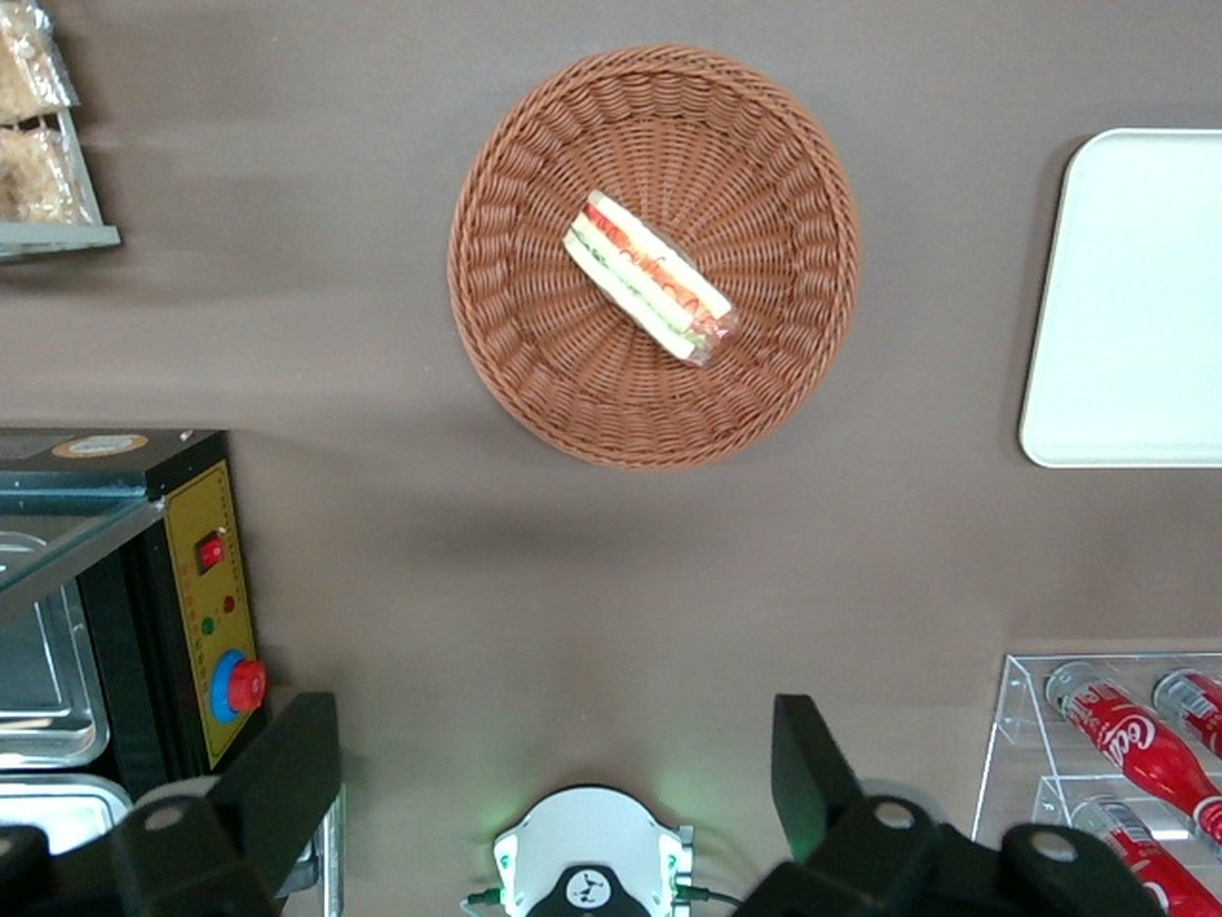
Input: Tell me how wide the round reddish-brown basket is. (Unit: centimeters)
Output: 29.3
Input: Not the length, the width: how wide is the sandwich in centimeters?
Output: 5.1
Input: How much distance lies between the round reddish-brown basket located at column 516, row 365 and the red button located at column 210, row 553, point to point in centimeters?
Output: 27.9
Input: How much distance separates the camera from the cream tray in centimeters?
Output: 59.5
Input: Can you tell how far the sandwich is from the camera in centimeters?
Output: 49.2
